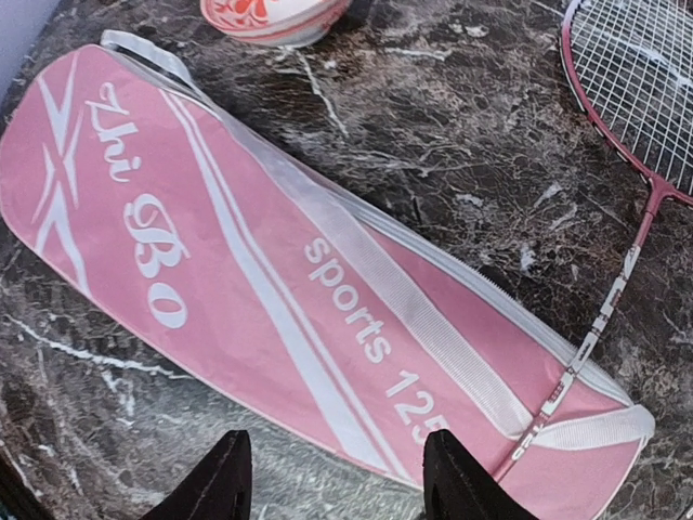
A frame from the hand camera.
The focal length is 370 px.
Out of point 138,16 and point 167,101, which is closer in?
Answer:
point 167,101
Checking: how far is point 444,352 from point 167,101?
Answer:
~0.262 meters
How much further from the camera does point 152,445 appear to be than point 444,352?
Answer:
~0.042 meters
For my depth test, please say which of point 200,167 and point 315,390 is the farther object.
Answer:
point 200,167
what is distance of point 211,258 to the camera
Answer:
~0.221 meters
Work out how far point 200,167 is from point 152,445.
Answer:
~0.204 meters
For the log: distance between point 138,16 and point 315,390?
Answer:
~0.420 meters
